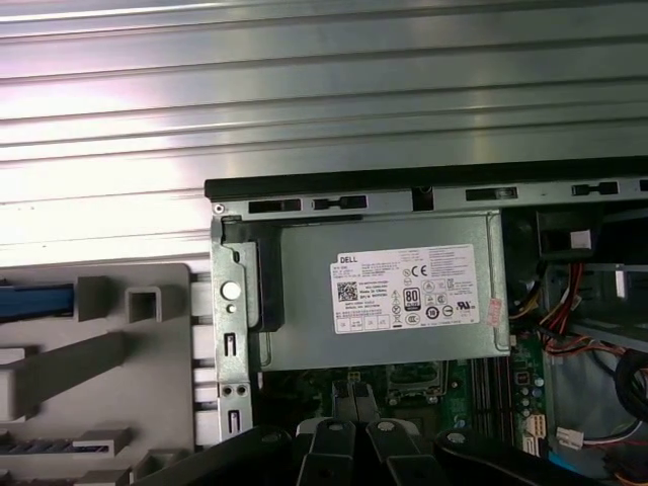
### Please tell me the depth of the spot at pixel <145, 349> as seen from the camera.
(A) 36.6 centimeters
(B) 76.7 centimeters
(A) 36.6 centimeters

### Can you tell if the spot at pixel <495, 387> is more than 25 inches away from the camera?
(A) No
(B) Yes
(A) No

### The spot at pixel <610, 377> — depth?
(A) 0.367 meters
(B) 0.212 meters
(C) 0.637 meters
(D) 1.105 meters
(A) 0.367 meters

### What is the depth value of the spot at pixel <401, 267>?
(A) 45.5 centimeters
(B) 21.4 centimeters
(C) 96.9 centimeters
(B) 21.4 centimeters

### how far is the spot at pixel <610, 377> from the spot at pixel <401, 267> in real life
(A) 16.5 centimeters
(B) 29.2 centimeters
(B) 29.2 centimeters

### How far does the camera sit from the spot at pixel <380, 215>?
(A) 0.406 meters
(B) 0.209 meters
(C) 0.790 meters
(B) 0.209 meters

